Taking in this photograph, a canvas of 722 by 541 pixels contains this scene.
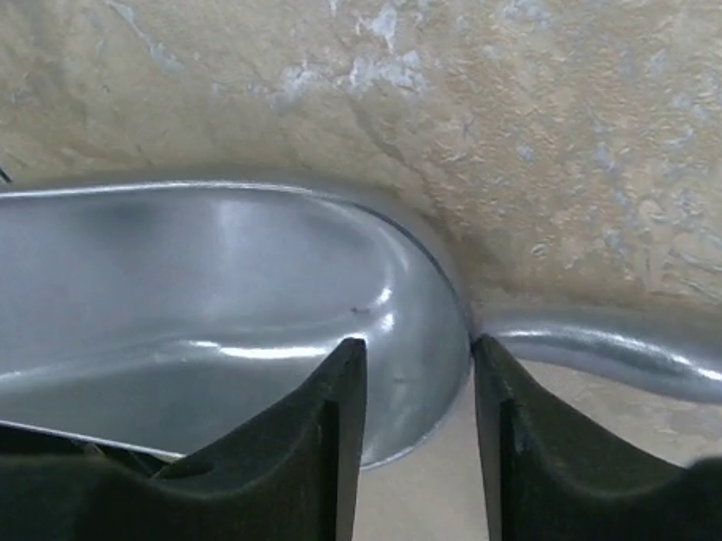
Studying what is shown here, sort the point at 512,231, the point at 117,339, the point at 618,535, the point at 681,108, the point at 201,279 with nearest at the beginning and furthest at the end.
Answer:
the point at 618,535 → the point at 681,108 → the point at 512,231 → the point at 201,279 → the point at 117,339

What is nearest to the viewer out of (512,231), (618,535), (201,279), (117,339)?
(618,535)

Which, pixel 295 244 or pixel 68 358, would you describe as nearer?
pixel 295 244

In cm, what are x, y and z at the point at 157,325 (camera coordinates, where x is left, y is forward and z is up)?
(6.2, 19.6, -1.7)

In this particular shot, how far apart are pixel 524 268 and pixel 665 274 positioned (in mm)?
36

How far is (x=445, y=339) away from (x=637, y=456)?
91mm

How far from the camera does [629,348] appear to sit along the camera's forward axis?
152mm

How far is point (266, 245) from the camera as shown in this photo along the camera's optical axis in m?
0.17

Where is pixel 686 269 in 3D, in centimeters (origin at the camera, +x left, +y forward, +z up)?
(-8.3, 15.2, 0.0)

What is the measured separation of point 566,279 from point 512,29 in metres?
0.07

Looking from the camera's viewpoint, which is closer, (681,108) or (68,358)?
(681,108)

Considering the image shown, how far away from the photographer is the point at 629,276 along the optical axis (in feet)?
0.52

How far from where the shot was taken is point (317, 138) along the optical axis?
0.17 m

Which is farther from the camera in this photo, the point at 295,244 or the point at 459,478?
the point at 459,478

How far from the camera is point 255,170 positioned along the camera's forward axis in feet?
0.56

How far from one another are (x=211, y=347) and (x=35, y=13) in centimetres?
10.2

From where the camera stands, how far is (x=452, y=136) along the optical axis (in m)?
0.15

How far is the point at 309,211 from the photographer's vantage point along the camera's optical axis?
0.17 metres

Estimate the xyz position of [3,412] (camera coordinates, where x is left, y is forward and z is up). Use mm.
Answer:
(118, 216, -47)

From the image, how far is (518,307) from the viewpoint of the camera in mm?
166

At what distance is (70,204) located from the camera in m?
0.19

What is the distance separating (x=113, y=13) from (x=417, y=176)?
0.292 feet

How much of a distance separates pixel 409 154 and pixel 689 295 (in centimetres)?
8.2
